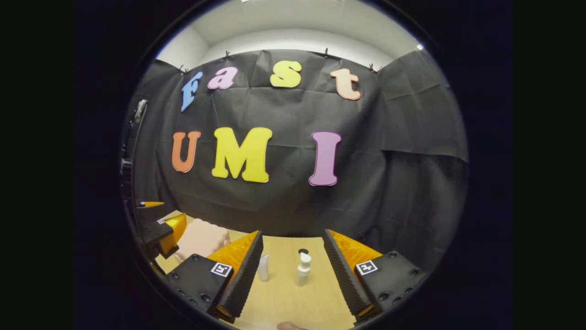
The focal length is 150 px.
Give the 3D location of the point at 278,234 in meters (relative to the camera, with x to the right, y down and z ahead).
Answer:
(-0.072, 0.383, 0.860)

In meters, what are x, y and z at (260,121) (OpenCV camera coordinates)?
(-0.164, -0.357, 0.755)

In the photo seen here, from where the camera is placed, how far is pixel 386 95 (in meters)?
0.739

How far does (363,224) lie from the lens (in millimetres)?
895

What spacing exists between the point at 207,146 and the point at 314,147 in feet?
2.073

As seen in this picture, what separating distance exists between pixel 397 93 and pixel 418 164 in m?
0.549

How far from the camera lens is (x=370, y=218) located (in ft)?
2.945

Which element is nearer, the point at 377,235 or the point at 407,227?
the point at 407,227

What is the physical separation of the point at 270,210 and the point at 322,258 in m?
0.421

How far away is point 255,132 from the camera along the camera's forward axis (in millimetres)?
760

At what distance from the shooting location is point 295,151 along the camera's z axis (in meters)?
0.778

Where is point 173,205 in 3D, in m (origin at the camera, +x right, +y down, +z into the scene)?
(-0.945, 0.243, 0.917)

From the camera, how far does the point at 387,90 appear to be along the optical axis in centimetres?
72.1

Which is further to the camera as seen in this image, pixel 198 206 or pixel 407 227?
pixel 198 206

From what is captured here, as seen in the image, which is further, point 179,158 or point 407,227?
point 179,158

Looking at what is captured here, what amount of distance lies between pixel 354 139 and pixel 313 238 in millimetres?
736

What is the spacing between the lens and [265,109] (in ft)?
2.463

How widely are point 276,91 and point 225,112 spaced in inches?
12.96

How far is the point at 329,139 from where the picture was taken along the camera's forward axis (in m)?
0.770

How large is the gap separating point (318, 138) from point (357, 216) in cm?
59.2

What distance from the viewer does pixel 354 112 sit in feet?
2.452
